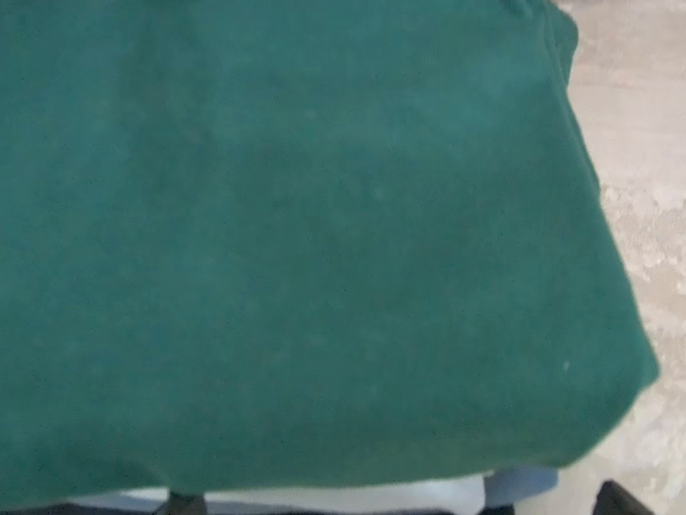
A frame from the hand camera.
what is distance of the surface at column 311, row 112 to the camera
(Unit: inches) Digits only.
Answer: 5.5
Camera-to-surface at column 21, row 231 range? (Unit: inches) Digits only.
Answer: 5.3
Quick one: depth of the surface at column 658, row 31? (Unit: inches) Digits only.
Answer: 11.0
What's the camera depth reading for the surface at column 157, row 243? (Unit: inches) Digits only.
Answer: 4.9
